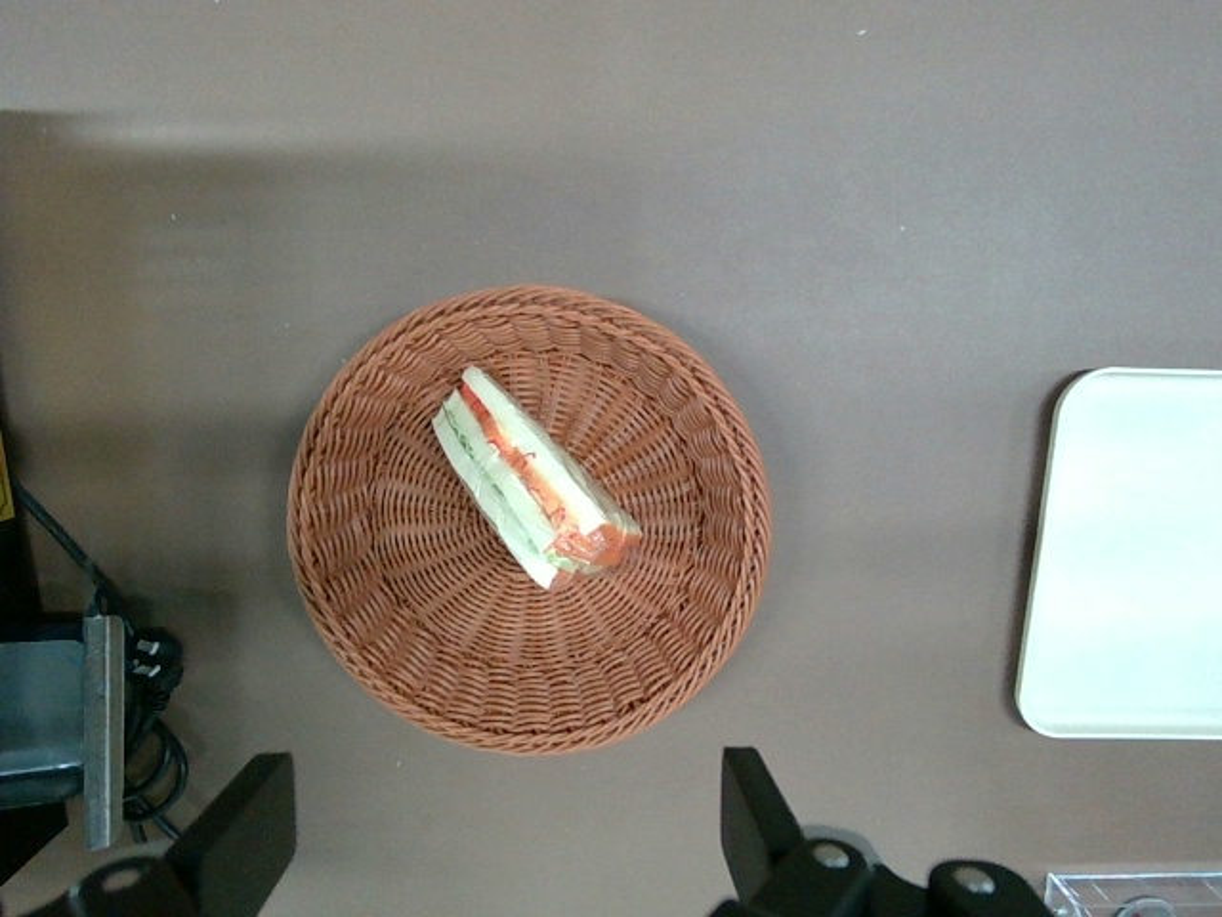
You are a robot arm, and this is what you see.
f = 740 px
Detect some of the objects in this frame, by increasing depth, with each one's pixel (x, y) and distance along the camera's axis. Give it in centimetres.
1. wrapped sandwich: [556, 522]; 37.6 cm
2. brown wicker basket: [400, 575]; 49.5 cm
3. white tray: [1123, 637]; 52.3 cm

